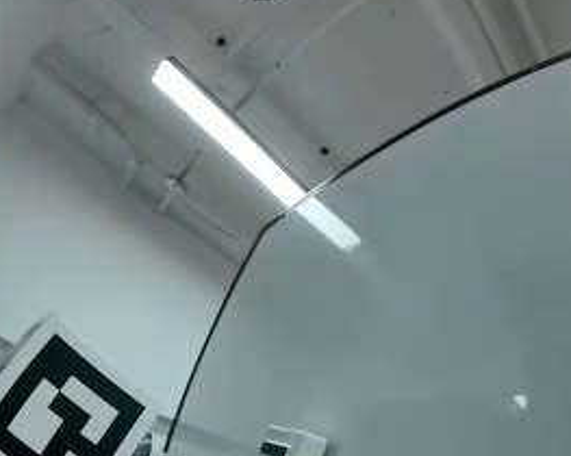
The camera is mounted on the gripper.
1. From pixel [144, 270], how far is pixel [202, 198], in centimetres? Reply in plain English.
73.6 centimeters or so.
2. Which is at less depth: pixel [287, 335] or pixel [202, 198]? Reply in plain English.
It's pixel [287, 335].
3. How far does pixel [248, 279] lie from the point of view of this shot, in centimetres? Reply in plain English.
The camera is 67.5 centimeters from pixel [248, 279].
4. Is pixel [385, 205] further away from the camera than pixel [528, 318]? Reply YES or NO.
YES.
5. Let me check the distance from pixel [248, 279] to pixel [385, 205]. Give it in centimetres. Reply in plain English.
Looks like 35.4 centimeters.
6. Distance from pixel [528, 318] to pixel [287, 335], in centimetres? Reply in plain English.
Just about 28.1 centimeters.
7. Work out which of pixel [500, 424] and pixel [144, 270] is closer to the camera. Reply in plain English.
Pixel [500, 424] is nearer the lens.
